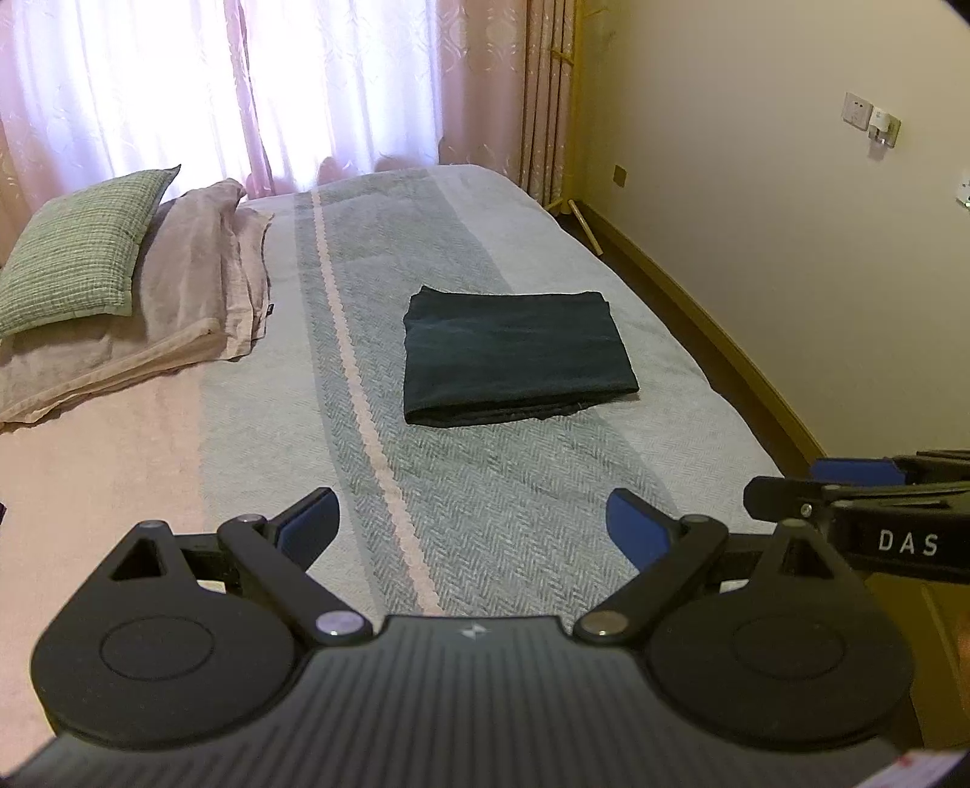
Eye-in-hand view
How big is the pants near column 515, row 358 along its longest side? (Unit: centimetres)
I'd guess 34.1 cm.

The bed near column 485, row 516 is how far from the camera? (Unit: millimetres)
Roughly 535 mm.

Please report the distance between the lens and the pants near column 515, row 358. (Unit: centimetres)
Roughly 65.4 cm.

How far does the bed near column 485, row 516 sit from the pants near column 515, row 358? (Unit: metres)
Around 0.238 m.

